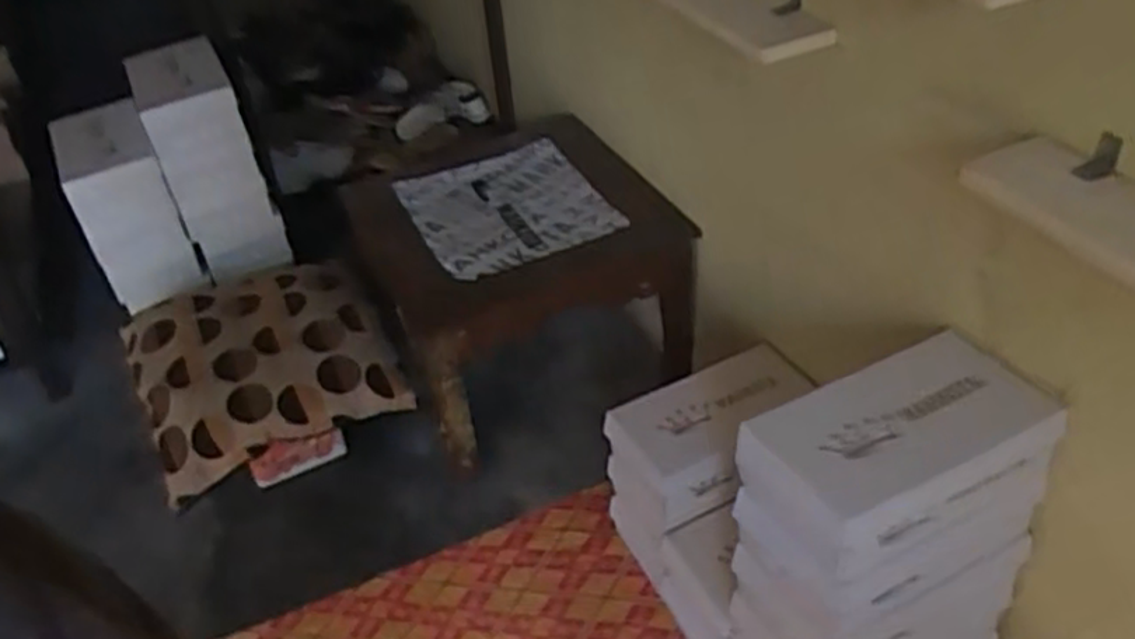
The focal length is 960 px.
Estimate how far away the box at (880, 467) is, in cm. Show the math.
Opposite edges: (773, 516), (1020, 375)
Real span ~ 30.3 cm
Span in the image = sqrt((1020 - 773)**2 + (516 - 375)**2) = 284 px
Depth = focal length * real span / span in the image = 960 * 30.3 / 284 = 102.4 cm
